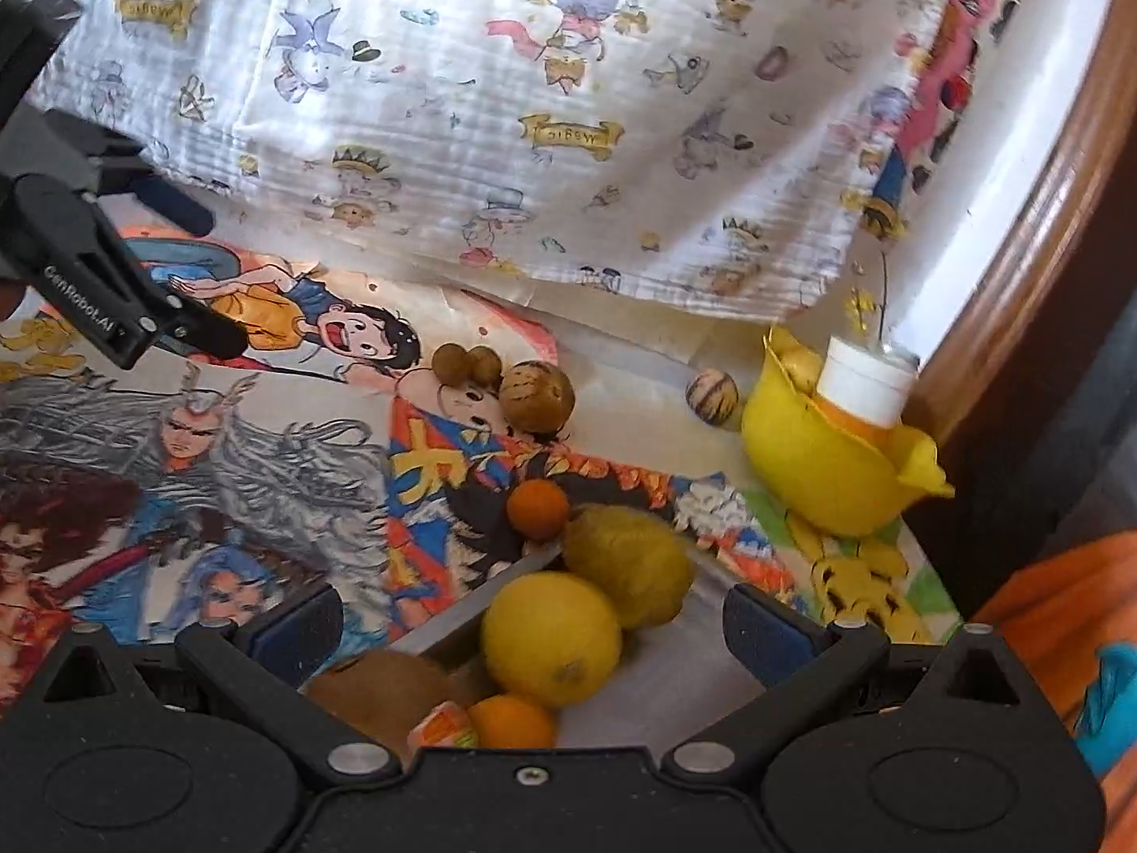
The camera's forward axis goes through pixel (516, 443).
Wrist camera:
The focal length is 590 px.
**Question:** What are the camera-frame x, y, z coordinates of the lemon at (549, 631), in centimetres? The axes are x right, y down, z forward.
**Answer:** (0.7, 6.8, 21.1)

